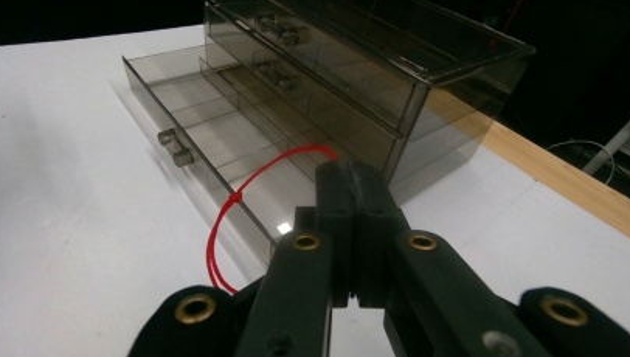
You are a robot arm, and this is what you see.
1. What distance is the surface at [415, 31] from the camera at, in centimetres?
28.7 cm
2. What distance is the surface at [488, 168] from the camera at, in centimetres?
29.0 cm
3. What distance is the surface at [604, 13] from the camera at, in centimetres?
114.6 cm
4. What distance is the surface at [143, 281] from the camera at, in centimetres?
17.5 cm
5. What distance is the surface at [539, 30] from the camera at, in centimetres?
135.5 cm
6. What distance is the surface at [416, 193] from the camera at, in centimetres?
24.8 cm
